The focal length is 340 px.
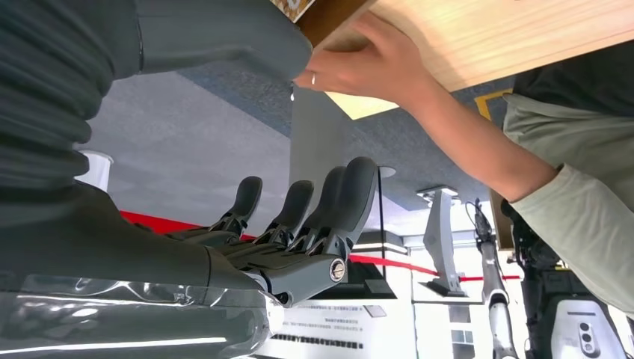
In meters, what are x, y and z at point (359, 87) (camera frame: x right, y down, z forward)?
(0.048, -0.101, 0.371)

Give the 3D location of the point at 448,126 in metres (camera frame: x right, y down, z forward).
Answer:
(0.162, -0.064, 0.411)

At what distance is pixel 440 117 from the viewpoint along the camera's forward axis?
0.404m

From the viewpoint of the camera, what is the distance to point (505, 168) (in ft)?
1.429

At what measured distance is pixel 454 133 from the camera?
41.6 cm

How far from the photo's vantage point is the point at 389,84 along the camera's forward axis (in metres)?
0.370

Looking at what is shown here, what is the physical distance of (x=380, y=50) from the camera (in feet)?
1.142

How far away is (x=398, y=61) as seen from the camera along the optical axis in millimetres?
356

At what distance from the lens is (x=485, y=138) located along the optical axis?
422 millimetres

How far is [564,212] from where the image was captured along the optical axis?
0.441 meters

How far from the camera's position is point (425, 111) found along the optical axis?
1.309ft
